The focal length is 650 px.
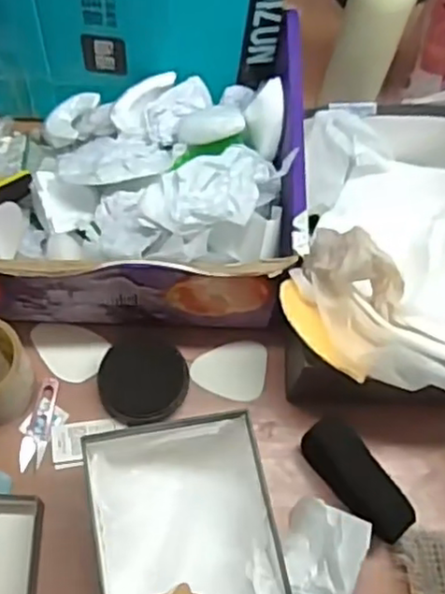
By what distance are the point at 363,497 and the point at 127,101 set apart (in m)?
0.482

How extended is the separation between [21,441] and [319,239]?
1.166ft

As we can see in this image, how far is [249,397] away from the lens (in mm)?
691

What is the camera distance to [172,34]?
73.0 centimetres

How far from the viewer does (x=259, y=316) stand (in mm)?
708

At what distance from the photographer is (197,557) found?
0.574 metres

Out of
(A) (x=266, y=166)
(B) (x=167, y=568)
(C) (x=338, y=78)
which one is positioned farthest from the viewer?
(C) (x=338, y=78)

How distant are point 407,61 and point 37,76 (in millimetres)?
422

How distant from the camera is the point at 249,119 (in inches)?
27.98

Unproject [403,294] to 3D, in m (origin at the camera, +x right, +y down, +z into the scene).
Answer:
(0.162, 0.003, 0.632)

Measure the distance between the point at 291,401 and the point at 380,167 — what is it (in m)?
0.285

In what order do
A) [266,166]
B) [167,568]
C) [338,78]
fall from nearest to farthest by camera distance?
[167,568], [266,166], [338,78]

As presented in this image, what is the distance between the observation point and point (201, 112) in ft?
2.397

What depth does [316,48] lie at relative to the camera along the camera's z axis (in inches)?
41.44

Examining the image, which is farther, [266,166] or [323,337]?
[266,166]

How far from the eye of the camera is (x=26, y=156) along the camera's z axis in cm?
79.3

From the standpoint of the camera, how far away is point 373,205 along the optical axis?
750 millimetres

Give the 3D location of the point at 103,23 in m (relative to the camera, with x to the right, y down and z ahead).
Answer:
(-0.127, -0.273, 0.719)

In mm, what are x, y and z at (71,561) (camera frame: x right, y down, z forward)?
(-151, 266, 611)

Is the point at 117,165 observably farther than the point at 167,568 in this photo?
Yes

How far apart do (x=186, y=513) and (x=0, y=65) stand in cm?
54.5

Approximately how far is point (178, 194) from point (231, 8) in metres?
0.209

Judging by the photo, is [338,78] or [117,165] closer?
[117,165]
